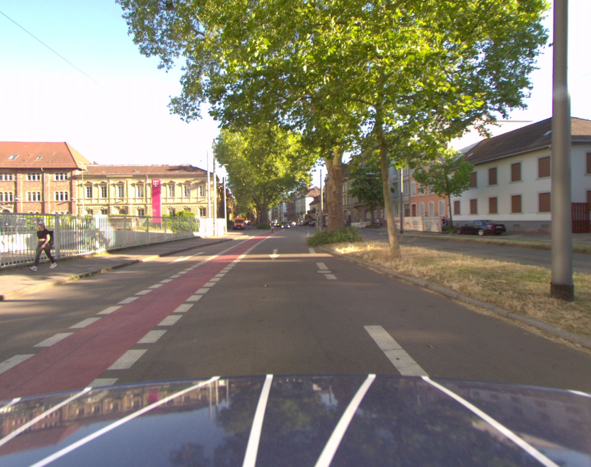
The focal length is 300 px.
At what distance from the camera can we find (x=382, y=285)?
25.1 feet

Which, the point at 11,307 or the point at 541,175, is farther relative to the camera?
the point at 541,175

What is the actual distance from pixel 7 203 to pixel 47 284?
2413 inches

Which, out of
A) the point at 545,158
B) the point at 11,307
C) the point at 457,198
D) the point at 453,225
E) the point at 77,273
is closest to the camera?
the point at 11,307

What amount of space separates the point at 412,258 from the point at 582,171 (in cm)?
2770

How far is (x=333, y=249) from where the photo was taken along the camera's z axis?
15.1 m

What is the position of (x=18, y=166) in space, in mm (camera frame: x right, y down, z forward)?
(-47630, -11473, 47563)

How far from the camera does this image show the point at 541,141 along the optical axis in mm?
30317

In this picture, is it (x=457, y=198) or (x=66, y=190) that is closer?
(x=457, y=198)

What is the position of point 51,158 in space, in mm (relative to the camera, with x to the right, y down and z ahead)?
(-43899, -13448, 50181)

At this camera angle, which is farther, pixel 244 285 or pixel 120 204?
pixel 120 204

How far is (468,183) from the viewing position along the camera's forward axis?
3591cm

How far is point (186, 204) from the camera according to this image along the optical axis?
53.2m

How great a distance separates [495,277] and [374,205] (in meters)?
48.3

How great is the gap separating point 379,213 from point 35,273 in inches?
2346

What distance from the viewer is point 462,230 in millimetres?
32164

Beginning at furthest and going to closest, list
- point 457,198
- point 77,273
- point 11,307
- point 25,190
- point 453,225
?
point 25,190, point 457,198, point 453,225, point 77,273, point 11,307

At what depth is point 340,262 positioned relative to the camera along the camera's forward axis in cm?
1163

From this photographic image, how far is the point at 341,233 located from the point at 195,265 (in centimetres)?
925

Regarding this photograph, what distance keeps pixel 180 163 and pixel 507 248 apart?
178 feet

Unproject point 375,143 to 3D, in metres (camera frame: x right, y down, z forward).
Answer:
(2.54, -2.92, 9.94)

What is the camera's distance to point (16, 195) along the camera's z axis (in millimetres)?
48357

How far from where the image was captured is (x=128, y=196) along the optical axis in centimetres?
5138
